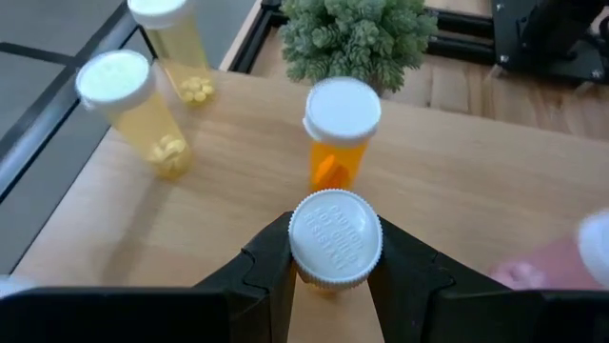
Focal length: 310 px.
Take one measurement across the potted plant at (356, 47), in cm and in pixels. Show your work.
Real span ≈ 13.9 cm
Edge pixels: (284, 47), (426, 47)
Apparent span = 426 − 284 = 142 px
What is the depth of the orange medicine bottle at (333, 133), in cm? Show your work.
Real span ≈ 2.2 cm
Edge pixels: (310, 135), (375, 131)
Apparent span = √((375 − 310)² + (135 − 131)²) = 65 px
Depth = focal length × real span / apparent span = 310 × 2.2 / 65 = 10.5 cm
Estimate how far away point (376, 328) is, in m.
0.123
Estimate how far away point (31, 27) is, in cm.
165.9
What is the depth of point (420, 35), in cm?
28.7
